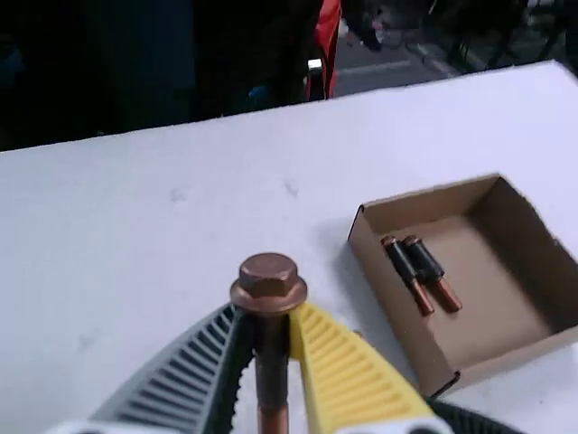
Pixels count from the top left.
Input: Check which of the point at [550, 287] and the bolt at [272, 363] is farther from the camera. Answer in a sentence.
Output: Of the point at [550, 287] and the bolt at [272, 363], the one sitting further away is the point at [550, 287].
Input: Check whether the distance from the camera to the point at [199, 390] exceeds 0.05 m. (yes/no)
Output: Yes
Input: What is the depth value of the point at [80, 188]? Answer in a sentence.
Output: The depth of the point at [80, 188] is 0.390 m.
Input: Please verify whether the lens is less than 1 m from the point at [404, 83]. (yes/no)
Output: No
